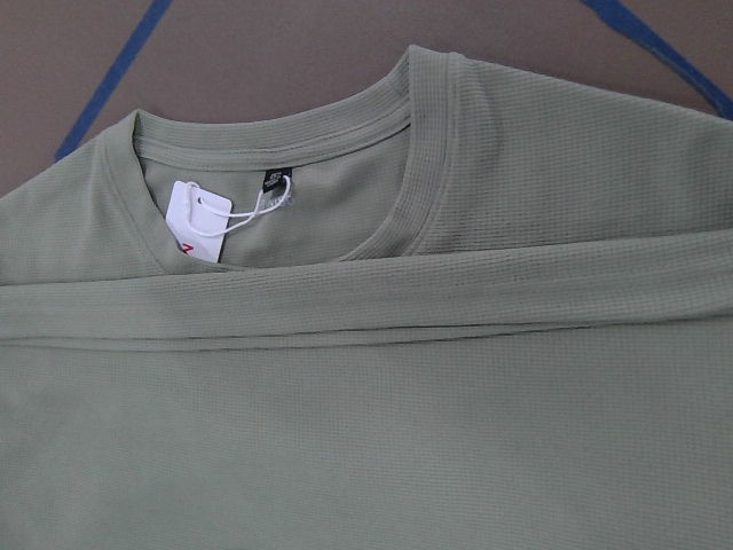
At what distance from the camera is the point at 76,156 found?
0.318 m

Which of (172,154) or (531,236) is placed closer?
(531,236)

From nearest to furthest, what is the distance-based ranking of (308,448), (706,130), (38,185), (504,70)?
(706,130)
(504,70)
(308,448)
(38,185)

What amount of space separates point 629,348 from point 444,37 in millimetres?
168

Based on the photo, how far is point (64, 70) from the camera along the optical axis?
317mm

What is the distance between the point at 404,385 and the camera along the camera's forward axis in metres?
0.272

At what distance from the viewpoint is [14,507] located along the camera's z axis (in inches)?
14.45

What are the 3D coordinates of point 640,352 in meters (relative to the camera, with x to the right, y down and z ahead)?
(0.123, 0.036, 0.238)

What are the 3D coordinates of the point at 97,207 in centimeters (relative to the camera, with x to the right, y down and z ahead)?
(-16.3, -3.9, 31.9)

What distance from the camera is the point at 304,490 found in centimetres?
29.5

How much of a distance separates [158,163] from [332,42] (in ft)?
0.397

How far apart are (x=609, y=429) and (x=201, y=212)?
9.36 inches

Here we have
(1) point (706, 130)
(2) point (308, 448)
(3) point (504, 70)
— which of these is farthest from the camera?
(2) point (308, 448)

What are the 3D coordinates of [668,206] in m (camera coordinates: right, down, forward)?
(0.131, -0.029, 0.230)

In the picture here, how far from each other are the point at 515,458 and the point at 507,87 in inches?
6.97

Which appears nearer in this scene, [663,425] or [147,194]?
[663,425]

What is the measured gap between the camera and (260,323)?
0.963 feet

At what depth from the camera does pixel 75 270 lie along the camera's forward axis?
33.1 cm

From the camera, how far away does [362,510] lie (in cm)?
28.7

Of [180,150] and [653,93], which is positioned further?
[180,150]

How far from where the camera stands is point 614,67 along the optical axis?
0.757ft

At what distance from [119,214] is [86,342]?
0.085 metres

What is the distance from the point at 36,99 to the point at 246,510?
27.9 centimetres
